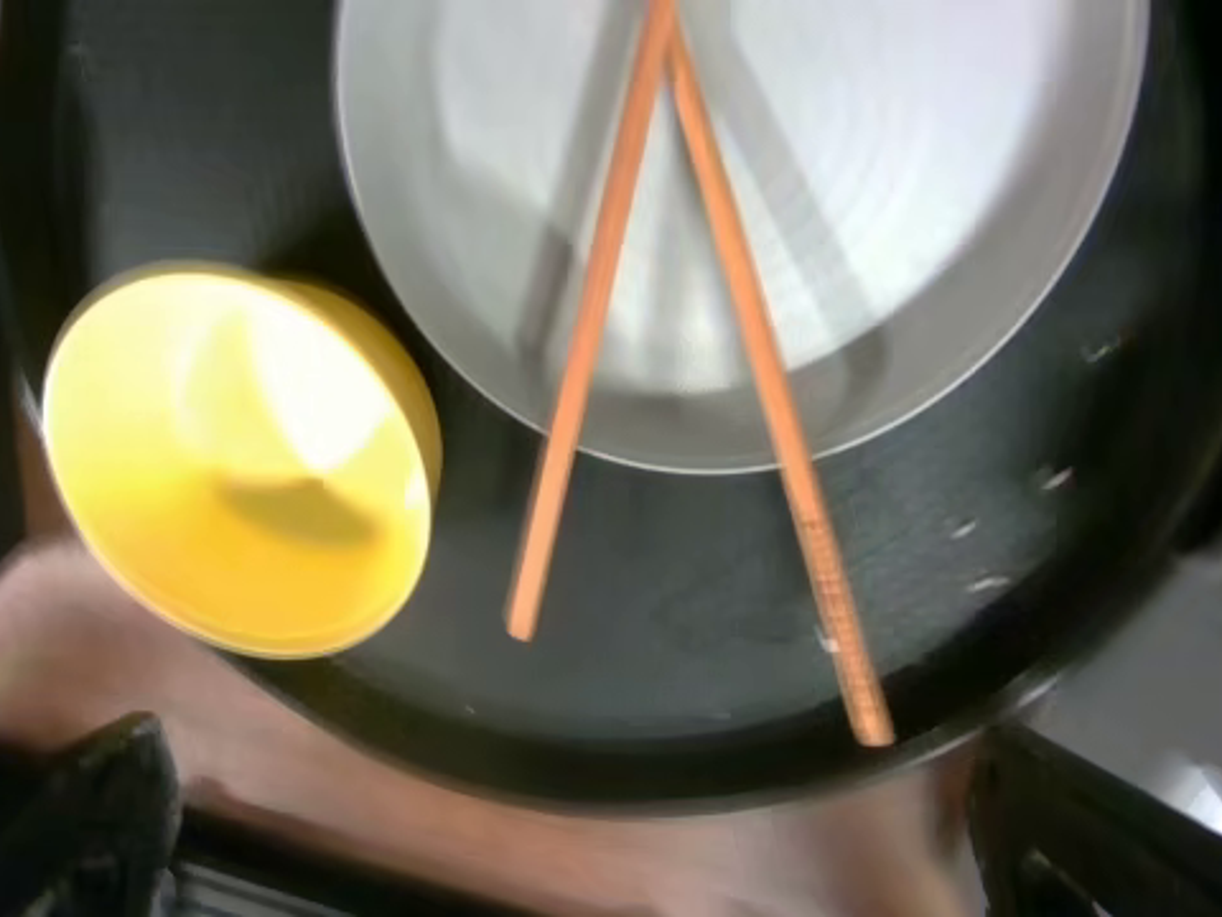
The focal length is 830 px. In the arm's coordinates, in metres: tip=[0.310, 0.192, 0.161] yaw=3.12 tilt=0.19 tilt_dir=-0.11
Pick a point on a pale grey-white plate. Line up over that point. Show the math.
Pale grey-white plate: at (927, 115)
Where the gripper would land: (668, 355)
Gap right in the picture ≈ 0.061 m
Gap up in the picture ≈ 0.066 m
Picture right, in the arm's axes = (cos(yaw), sin(yaw)) = (cos(3.12), sin(3.12)) = (-1.000, 0.022)
Picture up, in the arm's axes = (-sin(yaw), cos(yaw)) = (-0.022, -1.000)
Move = gap right × picture right + gap up × picture up = 0.061 × (-1.000, 0.022) + 0.066 × (-0.022, -1.000) = (-0.062, -0.065) m
New position = tip + move = (0.310, 0.192) + (-0.062, -0.065) = (0.248, 0.127) m
Distance to move = √((-0.062)² + (-0.065)²) = 0.090 m
Lined up already (within 0.02 m)? 0.090 ≥ 0.02, so no
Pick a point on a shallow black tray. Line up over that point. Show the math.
Shallow black tray: at (156, 154)
Where the gripper would land: (668, 355)
Gap right in the picture ≈ -0.159 m
Gap up in the picture ≈ 0.054 m
Picture right, in the arm's axes = (cos(yaw), sin(yaw)) = (cos(3.12), sin(3.12)) = (-1.000, 0.022)
Picture up, in the arm's axes = (-sin(yaw), cos(yaw)) = (-0.022, -1.000)
Move = gap right × picture right + gap up × picture up = -0.159 × (-1.000, 0.022) + 0.054 × (-0.022, -1.000) = (0.158, -0.057) m
New position = tip + move = (0.310, 0.192) + (0.158, -0.057) = (0.468, 0.135) m
Distance to move = √(0.158² + (-0.057)²) = 0.168 m
Lined up already (within 0.02 m)? 0.168 ≥ 0.02, so no
